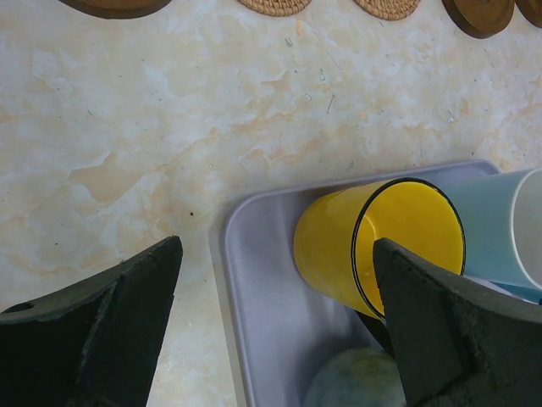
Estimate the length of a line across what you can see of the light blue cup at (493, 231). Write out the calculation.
True size ≈ 7.4 cm
Endpoints: (493, 175), (493, 281)
Apparent size = 281 - 175 = 106 px
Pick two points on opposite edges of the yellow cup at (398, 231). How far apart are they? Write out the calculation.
True size ≈ 10.9 cm
Endpoints: (308, 283), (450, 202)
Apparent size = √((450 - 308)² + (283 - 202)²) = 163 px
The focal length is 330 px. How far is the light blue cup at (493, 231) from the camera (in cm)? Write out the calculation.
Depth = focal length × true size / apparent size = 330 × 7.4 / 106 = 23.0 cm
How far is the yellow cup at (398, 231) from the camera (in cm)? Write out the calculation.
Depth = focal length × true size / apparent size = 330 × 10.9 / 163 = 22.1 cm
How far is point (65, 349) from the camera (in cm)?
7.0
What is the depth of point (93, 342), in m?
0.08
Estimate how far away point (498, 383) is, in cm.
6.7
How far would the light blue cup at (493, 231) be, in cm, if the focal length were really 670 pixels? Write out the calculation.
Depth = focal length × true size / apparent size = 670 × 7.4 / 106 = 46.8 cm
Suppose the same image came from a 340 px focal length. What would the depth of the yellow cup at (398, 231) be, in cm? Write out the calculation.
Depth = focal length × true size / apparent size = 340 × 10.9 / 163 = 22.7 cm
